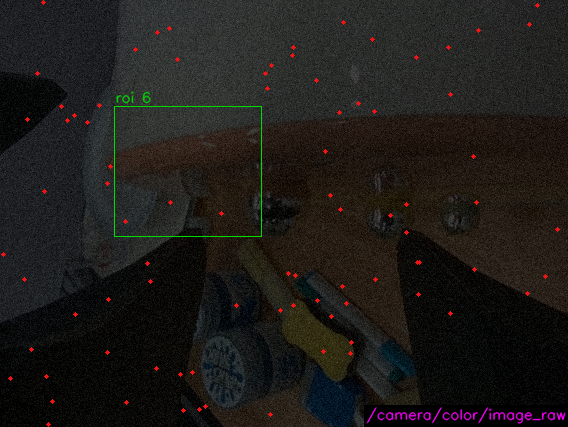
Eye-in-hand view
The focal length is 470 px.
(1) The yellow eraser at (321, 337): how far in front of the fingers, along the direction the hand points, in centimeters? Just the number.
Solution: 6.3
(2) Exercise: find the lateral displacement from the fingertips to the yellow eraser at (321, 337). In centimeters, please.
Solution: right: 1.7
